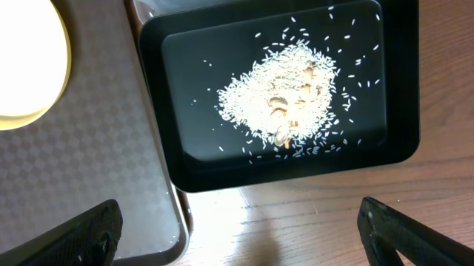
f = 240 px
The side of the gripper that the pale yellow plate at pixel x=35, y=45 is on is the left.
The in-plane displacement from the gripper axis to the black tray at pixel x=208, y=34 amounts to 3.1 cm left and 5.9 cm up.
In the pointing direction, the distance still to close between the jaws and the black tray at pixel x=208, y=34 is 22.0 cm.
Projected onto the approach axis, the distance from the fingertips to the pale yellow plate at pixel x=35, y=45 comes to 21.8 cm.
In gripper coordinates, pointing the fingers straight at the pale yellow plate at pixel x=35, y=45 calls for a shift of 23.2 cm left and 4.8 cm up.
